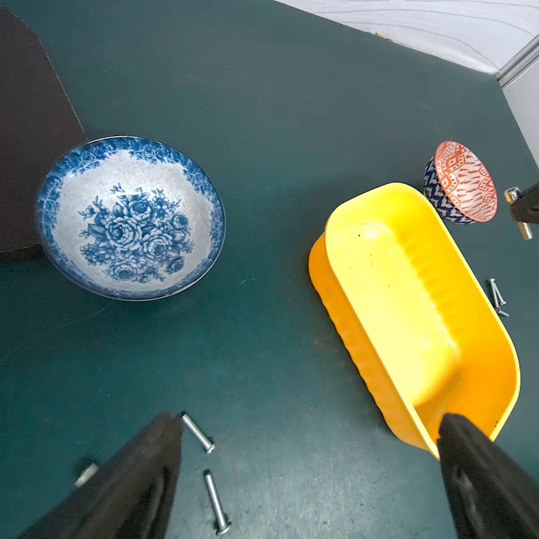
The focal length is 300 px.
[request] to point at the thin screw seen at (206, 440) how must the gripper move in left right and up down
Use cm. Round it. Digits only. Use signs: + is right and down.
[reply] -8, 13
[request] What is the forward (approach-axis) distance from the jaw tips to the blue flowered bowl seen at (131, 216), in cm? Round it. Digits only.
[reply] 17
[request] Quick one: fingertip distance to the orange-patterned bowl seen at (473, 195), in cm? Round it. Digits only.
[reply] 44
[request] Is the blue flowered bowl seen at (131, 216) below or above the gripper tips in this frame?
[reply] above
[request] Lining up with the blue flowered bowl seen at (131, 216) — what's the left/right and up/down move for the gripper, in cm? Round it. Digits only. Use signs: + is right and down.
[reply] -15, -1
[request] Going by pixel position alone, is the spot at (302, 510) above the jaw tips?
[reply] no
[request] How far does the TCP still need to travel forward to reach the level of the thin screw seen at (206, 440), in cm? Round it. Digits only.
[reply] 8
